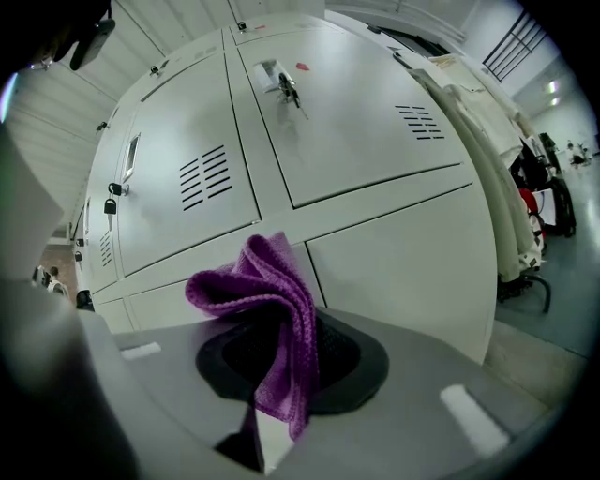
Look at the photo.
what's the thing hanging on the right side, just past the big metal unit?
It looks like pale fabric or clothing hanging up.
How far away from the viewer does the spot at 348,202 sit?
The camera is 12.6 centimetres from the spot at 348,202.
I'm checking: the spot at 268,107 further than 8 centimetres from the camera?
Yes
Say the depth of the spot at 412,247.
Approximately 12.2 centimetres.
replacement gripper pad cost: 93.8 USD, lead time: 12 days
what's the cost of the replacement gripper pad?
The replacement gripper pad costs 93.8 USD.
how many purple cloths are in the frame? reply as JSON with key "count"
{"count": 1}
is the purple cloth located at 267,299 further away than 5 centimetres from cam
Yes
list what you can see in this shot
A purple cloth, pale lockers with vents and keys, some hanging fabric, and part of the grey gripper are in view.
